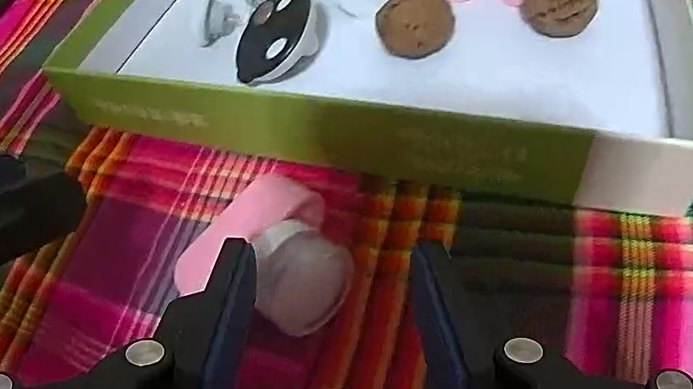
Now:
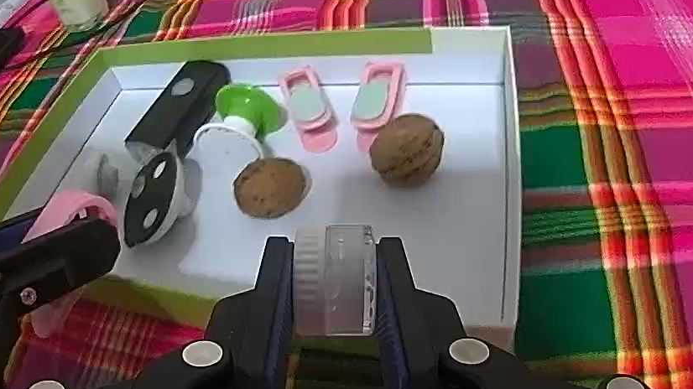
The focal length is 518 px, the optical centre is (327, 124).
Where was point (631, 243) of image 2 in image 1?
out of view
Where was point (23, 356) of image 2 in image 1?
[96, 212]
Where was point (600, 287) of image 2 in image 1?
out of view
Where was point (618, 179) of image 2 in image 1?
out of view
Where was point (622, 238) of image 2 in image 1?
out of view
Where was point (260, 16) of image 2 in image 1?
out of view
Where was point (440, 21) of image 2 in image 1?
out of view
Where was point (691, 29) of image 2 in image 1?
out of view
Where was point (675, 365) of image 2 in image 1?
out of view
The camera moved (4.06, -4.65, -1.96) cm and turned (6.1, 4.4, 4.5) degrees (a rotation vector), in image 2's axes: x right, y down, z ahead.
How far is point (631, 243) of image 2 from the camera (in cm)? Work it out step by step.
Same point in image 1: out of view, so can't triangulate
Estimated depth ~ 17.1 cm
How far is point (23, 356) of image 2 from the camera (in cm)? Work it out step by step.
Same point in image 1: (96, 212)
Lens distortion: too large to triangulate
Estimated depth ~ 18.8 cm
